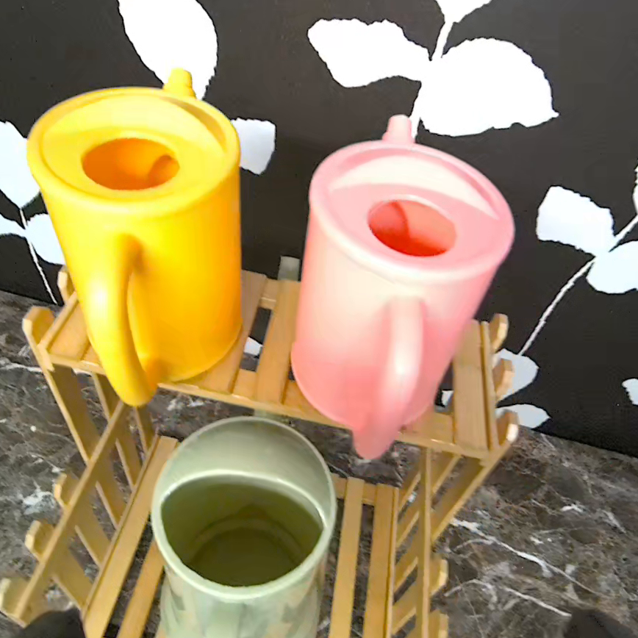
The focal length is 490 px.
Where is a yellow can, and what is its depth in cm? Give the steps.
Position in the image: (135, 153)
Edge pixels: (66, 265), (239, 205)
Apparent span = √((239 - 66)² + (265 - 205)²) = 183 px
Actual span ≈ 8.4 cm
Distance = focal length · actual span / apparent span = 490 · 8.4 / 183 = 22.5 cm
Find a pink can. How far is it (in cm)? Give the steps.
Position in the image: (409, 236)
Edge pixels: (315, 407), (441, 152)
Apparent span = √((441 - 315)² + (407 - 152)²) = 284 px
Actual span ≈ 14.3 cm
Distance = focal length · actual span / apparent span = 490 · 14.3 / 284 = 24.7 cm
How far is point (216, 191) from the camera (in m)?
0.22
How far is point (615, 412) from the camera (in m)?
0.62
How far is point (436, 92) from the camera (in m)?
0.41
